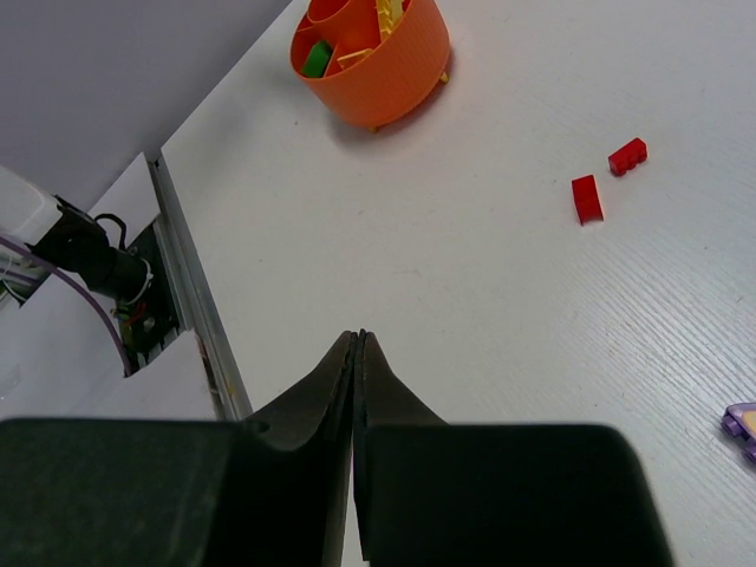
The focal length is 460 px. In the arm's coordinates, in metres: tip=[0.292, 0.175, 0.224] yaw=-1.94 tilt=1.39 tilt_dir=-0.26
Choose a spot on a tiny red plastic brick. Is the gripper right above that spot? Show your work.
Tiny red plastic brick: at (633, 152)
Going straight down, the gripper lands at: (525, 438)
Offset right in the image: about 0.109 m
Offset up in the image: about 0.186 m
Image right, in the arm's axes = (cos(yaw), sin(yaw)) = (cos(-1.94), sin(-1.94)) = (-0.361, -0.933)
Image up, in the arm's axes = (-sin(yaw), cos(yaw)) = (0.933, -0.361)
Move = offset right * image right + offset up * image up = 0.109 * (-0.361, -0.933) + 0.186 * (0.933, -0.361) = (0.134, -0.169) m
New position = tip + move = (0.292, 0.175) + (0.134, -0.169) = (0.426, 0.006) m
Distance to move = sqrt(0.134^2 + (-0.169)^2) = 0.216 m
Lined up (within 0.02 m)? 0.216 >= 0.02, so no
